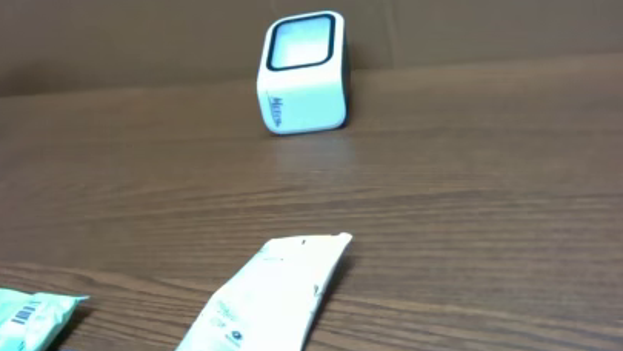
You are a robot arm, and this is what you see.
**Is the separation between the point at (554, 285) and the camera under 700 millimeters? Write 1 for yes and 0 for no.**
1

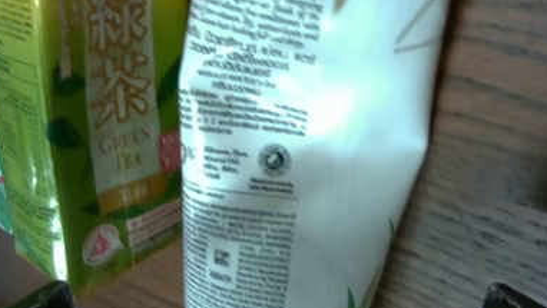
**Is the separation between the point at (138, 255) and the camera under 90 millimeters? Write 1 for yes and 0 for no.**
0

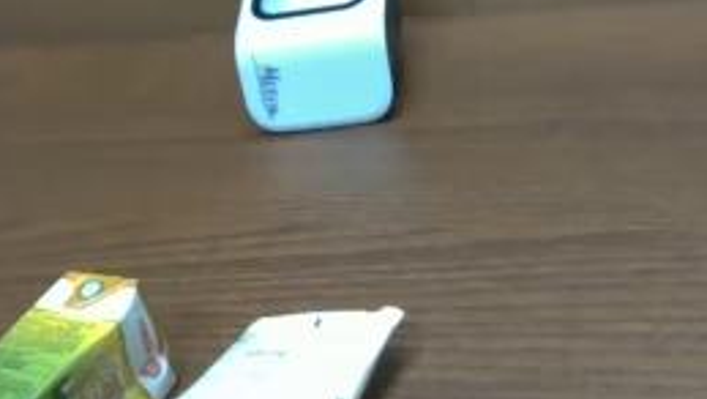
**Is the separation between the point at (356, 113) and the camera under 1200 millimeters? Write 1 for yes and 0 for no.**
1

